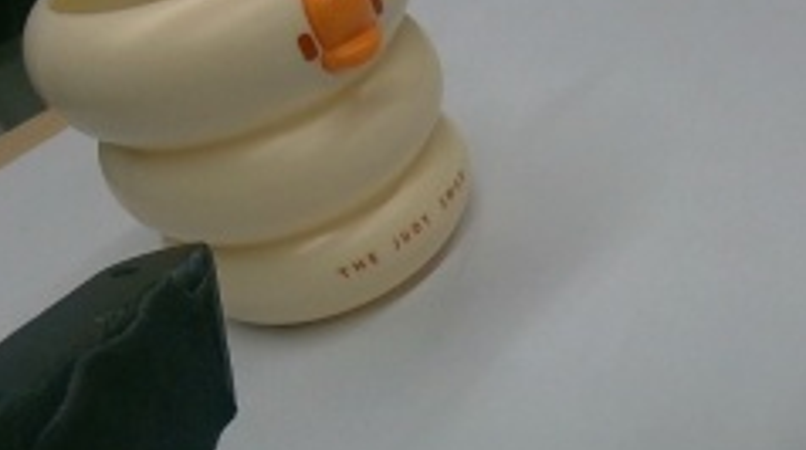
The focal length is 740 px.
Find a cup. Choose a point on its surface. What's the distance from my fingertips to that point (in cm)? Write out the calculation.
Where the fingertips would meet: pixel (580, 321), depth ≈ 11.2 cm
Cup: pixel (255, 123), depth ≈ 17.5 cm
Ahead = object depth - fingertip depth = 17.5 - 11.2 = 6.3 cm
Right of the fingertips ≈ -7.2 cm
Down from the fingertips ≈ -4.6 cm
Total distance = √(ahead² + right² + down²) = √(6.3² + (-7.2)² + (-4.6)²) = 10.6 cm
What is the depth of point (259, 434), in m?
0.20
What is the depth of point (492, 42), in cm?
33.9
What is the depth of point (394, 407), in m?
0.20
